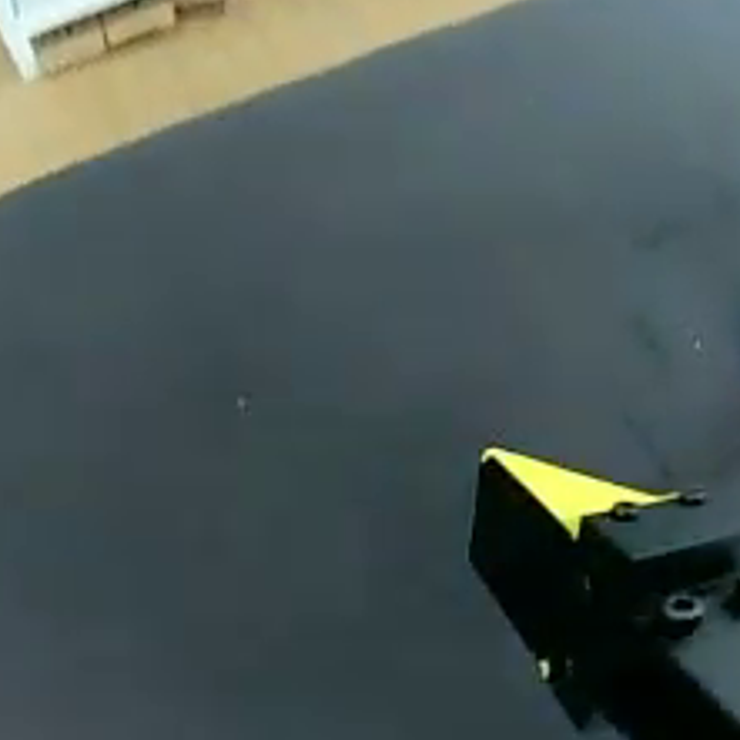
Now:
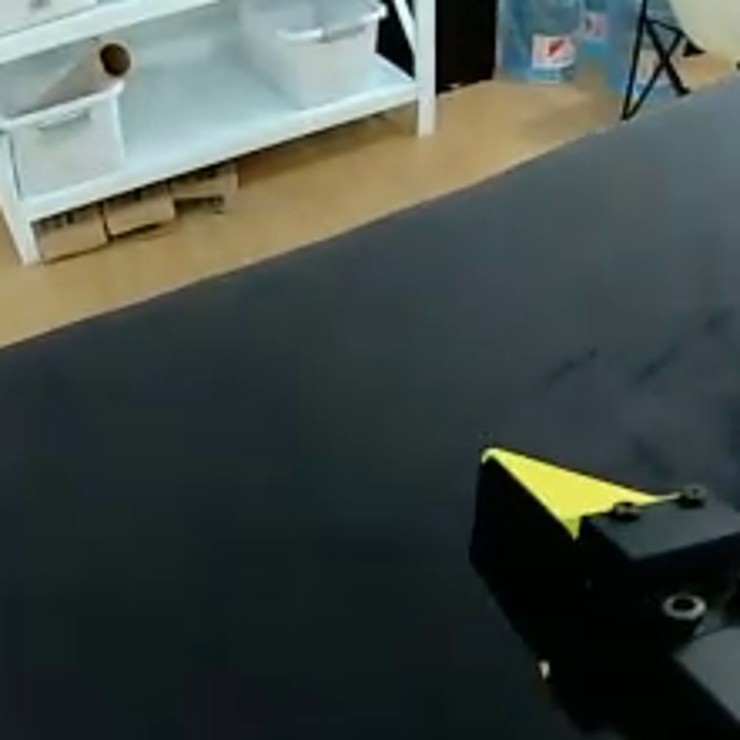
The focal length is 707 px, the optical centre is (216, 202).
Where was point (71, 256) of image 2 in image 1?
[73, 67]
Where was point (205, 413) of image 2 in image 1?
[198, 273]
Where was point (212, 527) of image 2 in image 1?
[205, 397]
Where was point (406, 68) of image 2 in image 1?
out of view
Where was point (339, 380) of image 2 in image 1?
[335, 237]
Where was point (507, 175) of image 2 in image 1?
[516, 13]
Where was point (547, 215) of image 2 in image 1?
[557, 61]
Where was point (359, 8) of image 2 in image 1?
out of view
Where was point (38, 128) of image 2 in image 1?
out of view
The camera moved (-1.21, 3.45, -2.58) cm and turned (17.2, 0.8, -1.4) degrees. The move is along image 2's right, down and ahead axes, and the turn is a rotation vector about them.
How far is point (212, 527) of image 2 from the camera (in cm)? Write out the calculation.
Same point in image 1: (205, 397)
Lens distortion: too large to triangulate
Depth ≈ 33.8 cm
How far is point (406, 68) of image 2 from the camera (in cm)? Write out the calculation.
Same point in image 1: out of view, so can't triangulate
Depth ≈ 186.3 cm
